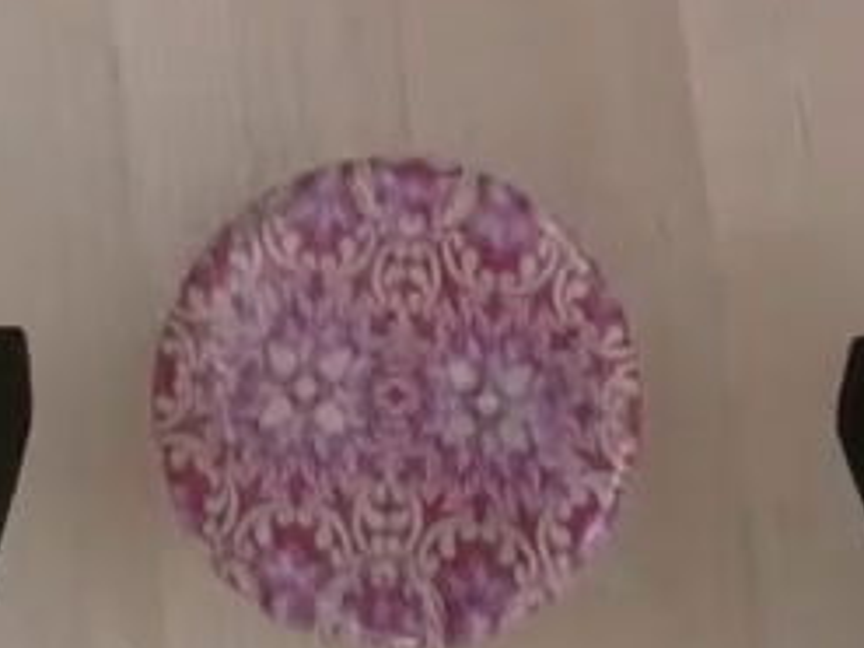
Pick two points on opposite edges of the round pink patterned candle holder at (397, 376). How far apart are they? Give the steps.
Real size ~ 6.2 cm
Opposite edges: (155, 404), (638, 404)
Size in the image = 638 - 155 = 483 px
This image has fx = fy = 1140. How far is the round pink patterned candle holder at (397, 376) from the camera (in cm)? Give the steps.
Distance = focal length * real size / size in the image = 1140 * 6.2 / 483 = 14.6 cm
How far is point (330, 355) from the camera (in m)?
0.15
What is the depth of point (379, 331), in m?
0.15
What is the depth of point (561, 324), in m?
0.15
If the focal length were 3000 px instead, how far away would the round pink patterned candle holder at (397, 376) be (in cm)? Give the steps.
Distance = focal length * real size / size in the image = 3000 * 6.2 / 483 = 38.5 cm
